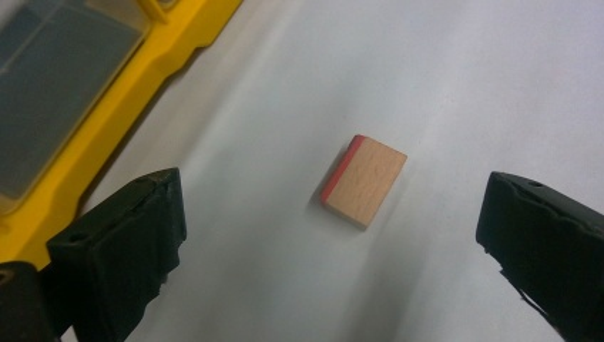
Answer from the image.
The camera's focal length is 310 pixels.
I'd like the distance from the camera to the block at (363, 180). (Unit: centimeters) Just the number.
13.1
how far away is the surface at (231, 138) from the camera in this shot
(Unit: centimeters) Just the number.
16.3
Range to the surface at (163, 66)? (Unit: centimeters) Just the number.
16.1
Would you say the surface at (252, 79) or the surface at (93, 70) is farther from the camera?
surface at (252, 79)
